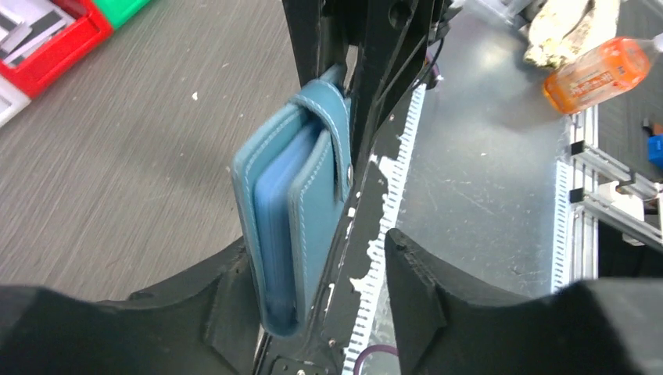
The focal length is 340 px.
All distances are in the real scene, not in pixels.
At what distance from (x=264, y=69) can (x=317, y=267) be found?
43.0cm

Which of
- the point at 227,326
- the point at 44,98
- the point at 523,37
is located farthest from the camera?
the point at 523,37

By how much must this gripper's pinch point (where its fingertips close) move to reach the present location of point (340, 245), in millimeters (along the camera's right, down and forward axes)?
(15, 59, 317)

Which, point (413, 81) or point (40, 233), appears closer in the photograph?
point (413, 81)

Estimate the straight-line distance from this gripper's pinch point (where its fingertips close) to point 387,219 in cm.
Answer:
36.6

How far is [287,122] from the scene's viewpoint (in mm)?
113

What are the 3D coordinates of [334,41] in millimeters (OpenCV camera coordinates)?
(1, -67, 153)

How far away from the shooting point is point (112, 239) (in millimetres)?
368

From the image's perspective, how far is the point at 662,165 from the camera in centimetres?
255.6

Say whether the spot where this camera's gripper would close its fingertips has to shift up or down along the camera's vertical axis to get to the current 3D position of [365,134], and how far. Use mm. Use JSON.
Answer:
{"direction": "up", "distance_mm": 44}

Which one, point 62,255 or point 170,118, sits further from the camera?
point 170,118

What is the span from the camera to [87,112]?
1.269 ft

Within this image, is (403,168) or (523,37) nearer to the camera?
(403,168)

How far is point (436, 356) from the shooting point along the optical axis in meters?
0.066

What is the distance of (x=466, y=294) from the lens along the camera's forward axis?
2.77 inches

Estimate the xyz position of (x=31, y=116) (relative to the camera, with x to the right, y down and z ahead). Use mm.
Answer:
(-327, -80, 365)

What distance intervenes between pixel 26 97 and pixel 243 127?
0.225 meters

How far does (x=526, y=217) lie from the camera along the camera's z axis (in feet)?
2.037

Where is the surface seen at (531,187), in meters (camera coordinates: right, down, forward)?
(0.385, -0.003, 0.646)

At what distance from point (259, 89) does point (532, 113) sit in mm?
570

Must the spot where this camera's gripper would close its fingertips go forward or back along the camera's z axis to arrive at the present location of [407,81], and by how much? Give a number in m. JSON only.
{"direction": "forward", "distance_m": 0.035}

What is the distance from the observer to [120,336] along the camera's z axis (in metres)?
0.044

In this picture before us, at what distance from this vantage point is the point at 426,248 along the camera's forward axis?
0.518 m

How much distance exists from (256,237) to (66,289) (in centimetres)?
35.7

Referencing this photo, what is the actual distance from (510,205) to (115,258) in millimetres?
616

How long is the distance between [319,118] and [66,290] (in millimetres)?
368

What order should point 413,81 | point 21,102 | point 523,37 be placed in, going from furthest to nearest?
point 523,37
point 21,102
point 413,81
